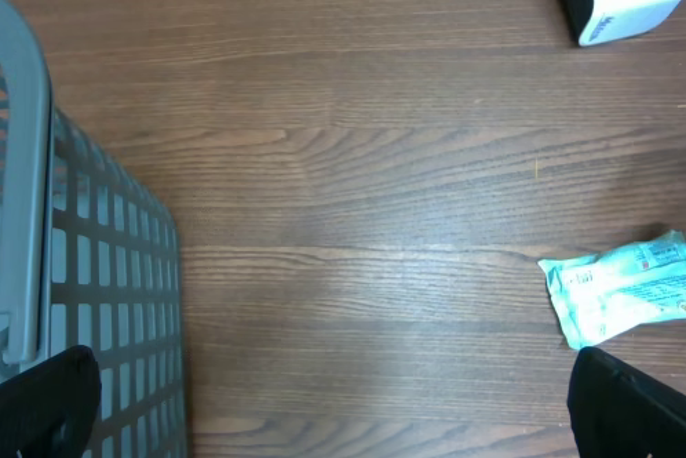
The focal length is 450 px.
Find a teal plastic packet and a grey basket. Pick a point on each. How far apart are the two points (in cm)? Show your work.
Teal plastic packet: pixel (626, 287), depth ≈ 40.3 cm
Grey basket: pixel (32, 240), depth ≈ 16.7 cm
Difference across the image ≈ 38.7 cm
Depth difference = 40.3 - 16.7 = 23.6 cm
Straight-line distance = sqrt(difference across the image^2 + depth difference^2) = sqrt(38.7^2 + 23.6^2) = 45.3 cm
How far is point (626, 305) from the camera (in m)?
0.40
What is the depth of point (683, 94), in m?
0.45
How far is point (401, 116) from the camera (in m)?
0.47
